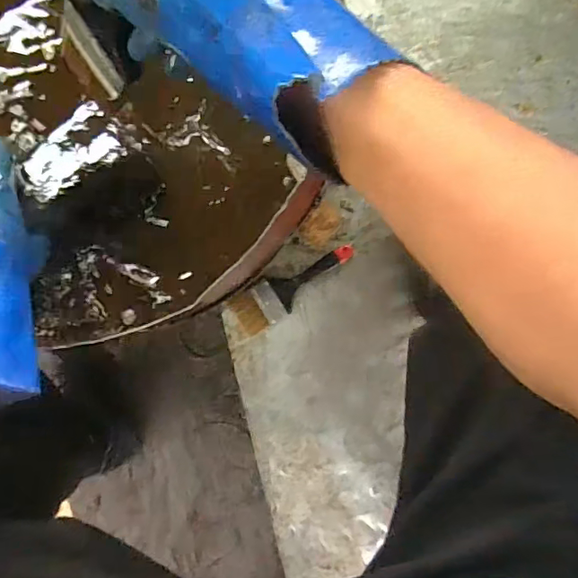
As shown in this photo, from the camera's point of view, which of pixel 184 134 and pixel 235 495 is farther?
pixel 235 495

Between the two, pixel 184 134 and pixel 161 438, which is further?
pixel 161 438

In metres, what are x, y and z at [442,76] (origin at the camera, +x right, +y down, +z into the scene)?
(0.241, -0.335, 0.807)

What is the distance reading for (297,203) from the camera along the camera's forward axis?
1.918 feet

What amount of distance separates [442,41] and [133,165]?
542mm

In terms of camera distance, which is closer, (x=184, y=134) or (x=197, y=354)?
(x=184, y=134)

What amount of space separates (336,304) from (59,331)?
16.40 inches

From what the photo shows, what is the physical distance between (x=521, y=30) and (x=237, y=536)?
92.6 cm

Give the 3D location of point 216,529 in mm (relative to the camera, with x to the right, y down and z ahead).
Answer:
(-118, 394, 839)

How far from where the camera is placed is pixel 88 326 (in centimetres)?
52.0

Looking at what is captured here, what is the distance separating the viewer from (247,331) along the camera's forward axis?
31.12 inches

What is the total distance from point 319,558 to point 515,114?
76.7 cm

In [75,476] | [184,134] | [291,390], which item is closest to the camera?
[184,134]

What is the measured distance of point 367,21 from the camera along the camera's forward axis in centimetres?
79.3

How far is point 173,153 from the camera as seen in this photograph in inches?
20.58

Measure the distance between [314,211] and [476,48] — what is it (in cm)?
44.2

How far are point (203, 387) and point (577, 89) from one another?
2.481 feet

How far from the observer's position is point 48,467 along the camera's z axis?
2.195 ft

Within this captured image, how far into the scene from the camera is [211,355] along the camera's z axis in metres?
0.820

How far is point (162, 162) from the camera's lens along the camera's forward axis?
1.719 ft

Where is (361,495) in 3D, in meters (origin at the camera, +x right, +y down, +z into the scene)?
(0.116, 0.333, 0.824)

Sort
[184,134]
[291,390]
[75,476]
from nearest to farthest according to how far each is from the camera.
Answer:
[184,134], [75,476], [291,390]

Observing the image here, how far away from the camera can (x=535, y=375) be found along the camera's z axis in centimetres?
23.7
